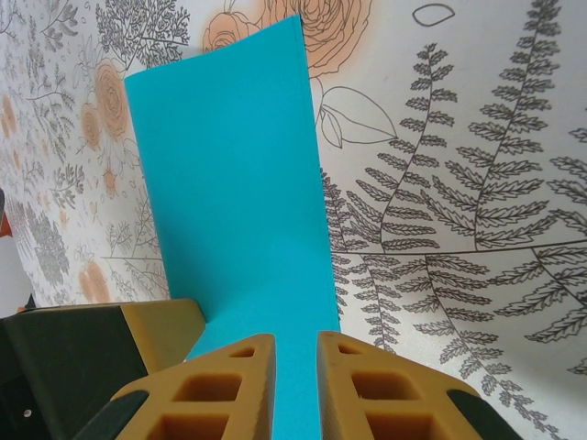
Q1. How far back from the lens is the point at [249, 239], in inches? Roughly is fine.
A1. About 6 inches.

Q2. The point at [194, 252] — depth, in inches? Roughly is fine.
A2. About 7 inches.

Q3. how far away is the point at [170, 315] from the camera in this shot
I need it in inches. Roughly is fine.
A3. About 6 inches.

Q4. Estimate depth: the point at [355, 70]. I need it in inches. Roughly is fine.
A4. About 4 inches.

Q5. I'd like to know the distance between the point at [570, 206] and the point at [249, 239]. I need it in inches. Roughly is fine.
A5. About 4 inches.

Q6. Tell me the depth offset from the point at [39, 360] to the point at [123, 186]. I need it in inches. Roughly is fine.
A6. About 4 inches.

